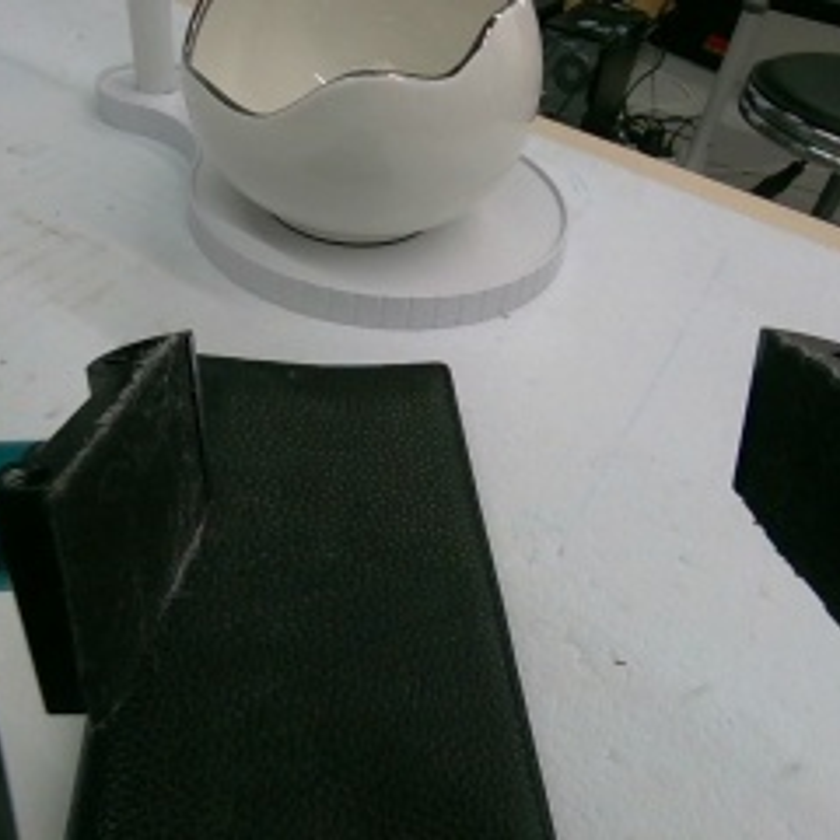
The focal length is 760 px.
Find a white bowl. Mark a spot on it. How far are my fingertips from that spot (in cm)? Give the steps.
Where the fingertips would meet: pixel (472, 463), depth ~ 11.2 cm
White bowl: pixel (358, 96), depth ~ 23.2 cm
Ahead = object depth - fingertip depth = 23.2 - 11.2 = 12.0 cm
Right of the fingertips ~ -2.5 cm
Down from the fingertips ~ -10.5 cm
Total distance = sqrt(ahead**2 + right**2 + down**2) = sqrt(12.0**2 + (-2.5)**2 + (-10.5)**2) = 16.1 cm
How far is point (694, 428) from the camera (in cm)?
26.9
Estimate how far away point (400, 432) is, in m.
0.228
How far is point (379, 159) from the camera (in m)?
0.248
